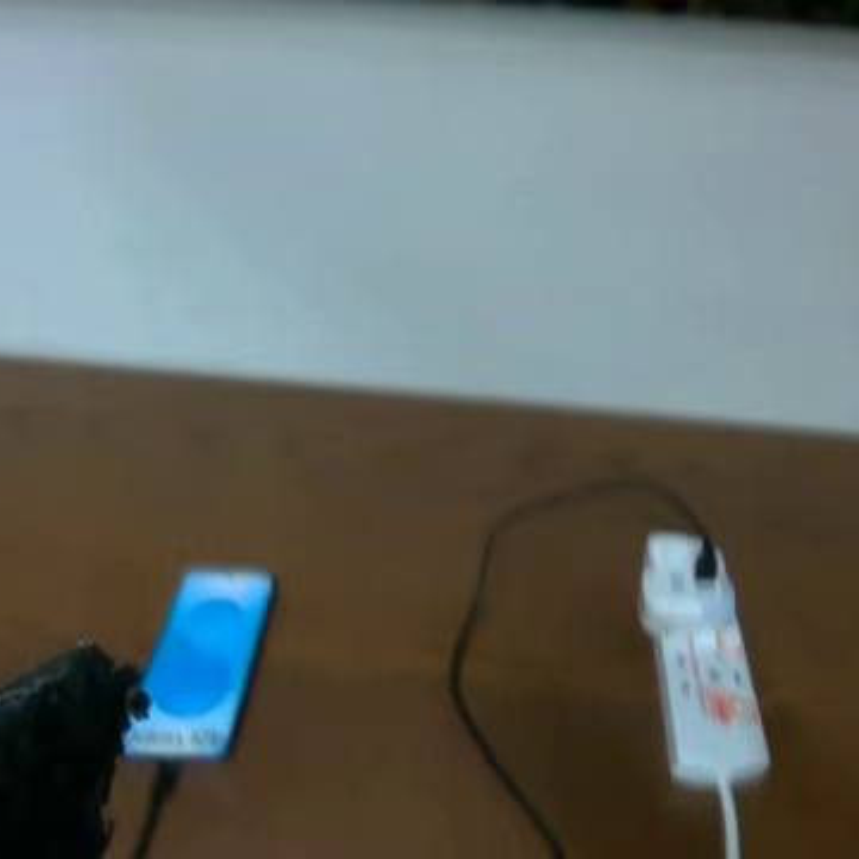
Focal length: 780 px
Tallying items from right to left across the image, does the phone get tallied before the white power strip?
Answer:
no
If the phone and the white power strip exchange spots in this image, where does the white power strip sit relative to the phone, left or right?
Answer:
left
